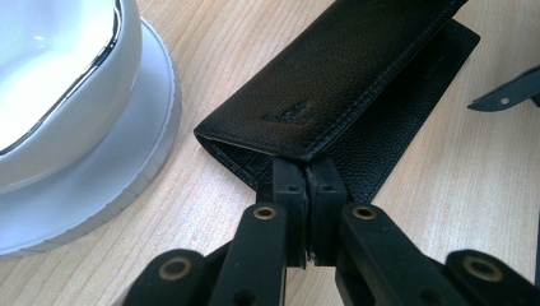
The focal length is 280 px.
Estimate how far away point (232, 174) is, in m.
0.16
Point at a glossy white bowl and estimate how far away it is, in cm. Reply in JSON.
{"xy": [70, 41], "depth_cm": 16.0}
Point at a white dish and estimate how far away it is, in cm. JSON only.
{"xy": [52, 211], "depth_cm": 13.4}
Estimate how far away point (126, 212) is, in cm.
14.9
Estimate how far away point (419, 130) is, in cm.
17.7
